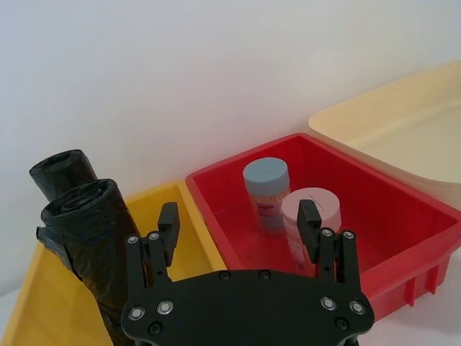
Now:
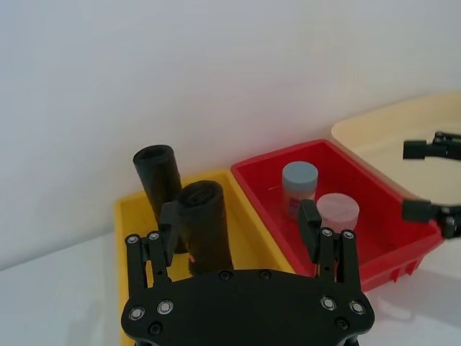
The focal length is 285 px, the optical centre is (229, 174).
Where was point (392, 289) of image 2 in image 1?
[409, 314]
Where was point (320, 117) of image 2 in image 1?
[294, 109]
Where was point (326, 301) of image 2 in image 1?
on the gripper
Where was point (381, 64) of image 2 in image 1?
[356, 40]
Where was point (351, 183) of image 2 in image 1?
[337, 178]
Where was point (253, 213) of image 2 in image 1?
[203, 226]
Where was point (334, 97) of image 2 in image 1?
[306, 84]
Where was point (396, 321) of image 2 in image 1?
out of view
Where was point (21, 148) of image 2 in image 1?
out of view
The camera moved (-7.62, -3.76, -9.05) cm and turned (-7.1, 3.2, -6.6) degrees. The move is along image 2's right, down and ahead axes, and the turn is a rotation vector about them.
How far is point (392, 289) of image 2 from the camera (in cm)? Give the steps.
In image 1: (409, 314)
Lens distortion: small
With the camera's turn undone = (409, 314) rotated by (7.1, -3.2, 6.6) degrees = (365, 286)
Disparity in x = 365 - 392 = -27 px
Pixels from centre = 365 - 229 = 136 px
Depth = (focal length · move right - pixels from centre · move ahead) / disparity = (285 · (-7.62) - 136 · (-9.05)) / (-27) = (-2171.7 - (-1230.8)) / (-27) = -940.9 / (-27) = 34.8 cm
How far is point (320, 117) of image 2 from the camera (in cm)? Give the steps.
In image 1: (294, 109)
Lens distortion: small
With the camera's turn undone = (294, 109) rotated by (7.1, -3.2, 6.6) degrees = (289, 79)
Disparity in y = 79 - 117 = -38 px
Pixels from centre = 79 - 174 = -95 px
Depth = (focal length · move down - pixels from centre · move ahead) / disparity = (285 · (-3.76) - (-95) · (-9.05)) / (-38) = (-1071.6 - 859.75) / (-38) = -1931.35 / (-38) = 50.8 cm
